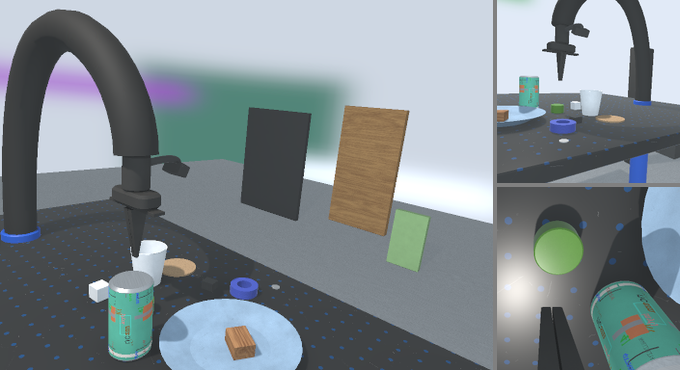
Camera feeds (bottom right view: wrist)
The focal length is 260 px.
> how far away is the can at <648, 354> from the camera in this shot
Round it.
0.19 meters
> whether the spot at <672, 319> is farther from the viewer than the cylinder at <557, 248>
Yes
> Roughly how far is the can at <648, 354> from the cylinder at <557, 248> in the actual scene? Round it.
0.11 meters
> The spot at <673, 248> is how far from the camera? Round it.
0.28 meters
> Tell me the distance from the camera to the spot at <502, 241>. Round it.
0.25 meters
> Can you estimate how far the spot at <608, 223> is from the spot at <502, 241>? Round it.
0.10 meters
> Work out how far the spot at <625, 206> is from the camera's viewpoint. Round it.
0.26 meters
> How much distance separates the camera from the spot at <608, 223>? Round it.
0.26 meters
